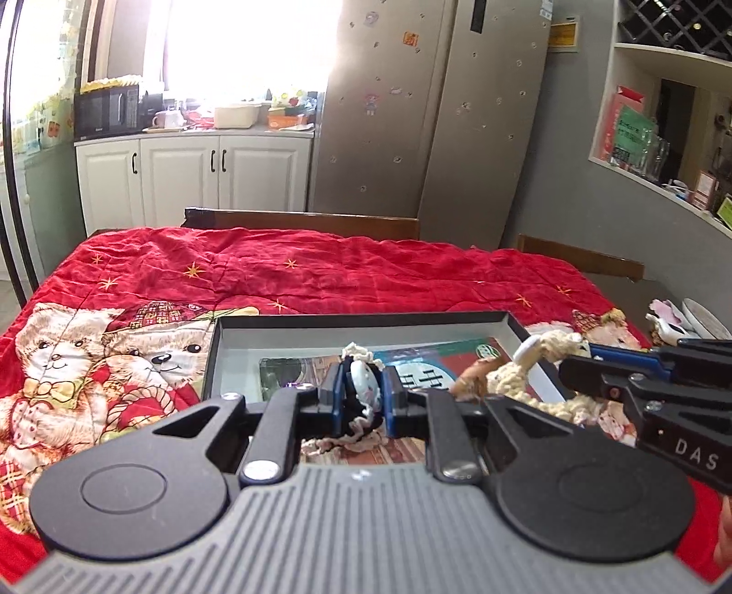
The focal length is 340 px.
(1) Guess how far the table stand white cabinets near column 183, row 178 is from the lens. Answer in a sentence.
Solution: The camera depth at the table stand white cabinets near column 183, row 178 is 149.3 cm.
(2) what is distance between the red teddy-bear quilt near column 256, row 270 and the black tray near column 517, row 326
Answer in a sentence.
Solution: As the crow flies, the red teddy-bear quilt near column 256, row 270 to the black tray near column 517, row 326 is 33.2 cm.
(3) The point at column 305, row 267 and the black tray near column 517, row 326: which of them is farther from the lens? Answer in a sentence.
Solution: Ranking the point at column 305, row 267 and the black tray near column 517, row 326 by depth, the farther comes out as the point at column 305, row 267.
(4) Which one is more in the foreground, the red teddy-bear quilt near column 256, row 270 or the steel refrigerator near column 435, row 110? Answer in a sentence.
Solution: Of the red teddy-bear quilt near column 256, row 270 and the steel refrigerator near column 435, row 110, nearest the camera position is the red teddy-bear quilt.
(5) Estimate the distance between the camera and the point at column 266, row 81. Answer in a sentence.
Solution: The estimated depth of the point at column 266, row 81 from the camera is 165.4 cm.
